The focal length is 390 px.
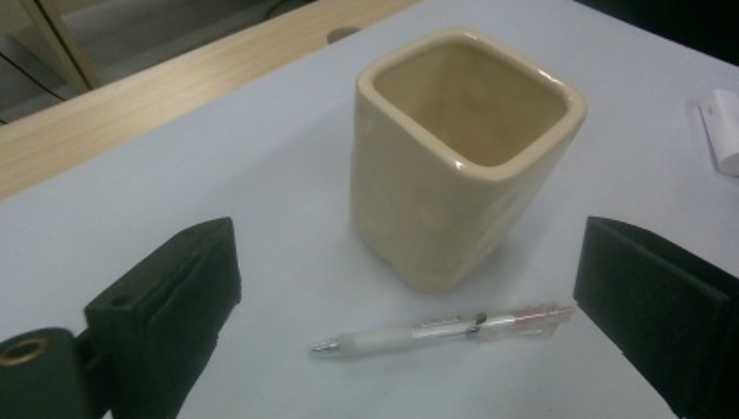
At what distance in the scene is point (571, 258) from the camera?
246mm

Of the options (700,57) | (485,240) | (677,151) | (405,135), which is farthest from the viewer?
(700,57)

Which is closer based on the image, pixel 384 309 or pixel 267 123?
pixel 384 309

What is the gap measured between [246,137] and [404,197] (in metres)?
0.161

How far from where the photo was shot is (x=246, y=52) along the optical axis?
384 millimetres

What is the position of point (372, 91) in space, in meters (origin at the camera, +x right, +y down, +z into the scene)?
(0.001, -0.048, 0.158)

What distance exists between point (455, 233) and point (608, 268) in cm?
8.4

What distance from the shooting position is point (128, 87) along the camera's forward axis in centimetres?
33.8

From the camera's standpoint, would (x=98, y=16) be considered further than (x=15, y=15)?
Yes

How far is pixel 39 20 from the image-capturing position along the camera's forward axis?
105.4 cm

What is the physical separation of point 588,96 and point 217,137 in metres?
0.323

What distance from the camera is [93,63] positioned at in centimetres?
133.9

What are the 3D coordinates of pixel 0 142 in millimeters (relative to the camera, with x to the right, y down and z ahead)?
(-278, -50, 289)

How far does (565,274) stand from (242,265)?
0.197m

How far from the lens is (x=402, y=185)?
0.550 ft

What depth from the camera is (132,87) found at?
0.339 m

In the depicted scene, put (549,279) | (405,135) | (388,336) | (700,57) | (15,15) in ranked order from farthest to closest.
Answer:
(15,15) > (700,57) > (549,279) > (388,336) > (405,135)

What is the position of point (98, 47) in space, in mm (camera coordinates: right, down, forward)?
(-987, -593, 1395)

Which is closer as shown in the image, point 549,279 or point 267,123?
point 549,279

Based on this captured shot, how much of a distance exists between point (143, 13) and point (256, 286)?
1.784 m

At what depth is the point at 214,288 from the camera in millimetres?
78

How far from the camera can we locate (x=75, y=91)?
4.050ft

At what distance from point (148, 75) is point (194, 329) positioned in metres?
0.357
